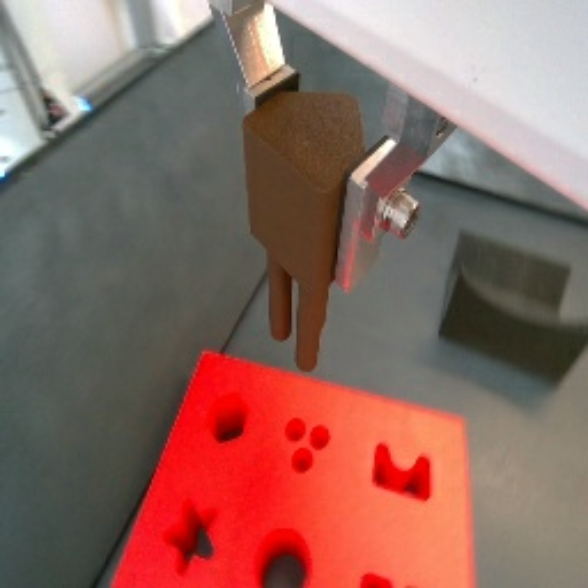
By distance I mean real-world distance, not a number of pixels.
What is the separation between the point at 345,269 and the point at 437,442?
8.30 inches

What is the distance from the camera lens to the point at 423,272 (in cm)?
44.8

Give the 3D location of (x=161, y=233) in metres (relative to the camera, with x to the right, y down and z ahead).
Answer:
(-0.126, -0.048, 0.363)

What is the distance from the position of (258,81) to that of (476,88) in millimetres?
81

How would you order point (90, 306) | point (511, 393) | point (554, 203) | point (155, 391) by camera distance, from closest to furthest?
point (90, 306) < point (155, 391) < point (511, 393) < point (554, 203)

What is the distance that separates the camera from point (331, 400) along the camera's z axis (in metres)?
0.304

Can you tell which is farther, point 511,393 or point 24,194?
point 511,393

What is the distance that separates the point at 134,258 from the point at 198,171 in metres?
0.111

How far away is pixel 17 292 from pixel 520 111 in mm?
329

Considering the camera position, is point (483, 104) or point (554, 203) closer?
point (483, 104)

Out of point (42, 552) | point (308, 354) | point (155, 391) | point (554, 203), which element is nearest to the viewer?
point (308, 354)

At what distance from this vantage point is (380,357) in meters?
0.384

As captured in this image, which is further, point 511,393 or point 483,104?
point 511,393

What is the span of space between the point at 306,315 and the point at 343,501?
15.6cm

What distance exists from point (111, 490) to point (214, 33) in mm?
404

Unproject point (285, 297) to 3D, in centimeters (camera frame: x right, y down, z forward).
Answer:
(0.0, 0.0, 16.9)

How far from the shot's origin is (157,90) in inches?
15.18

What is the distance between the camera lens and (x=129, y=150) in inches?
13.93

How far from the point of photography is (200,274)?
384 mm

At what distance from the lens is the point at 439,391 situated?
1.185 feet

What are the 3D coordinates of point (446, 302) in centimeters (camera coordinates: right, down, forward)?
(18.4, 0.5, 41.3)

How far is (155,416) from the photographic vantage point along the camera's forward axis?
1.079ft

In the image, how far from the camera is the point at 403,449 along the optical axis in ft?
0.919
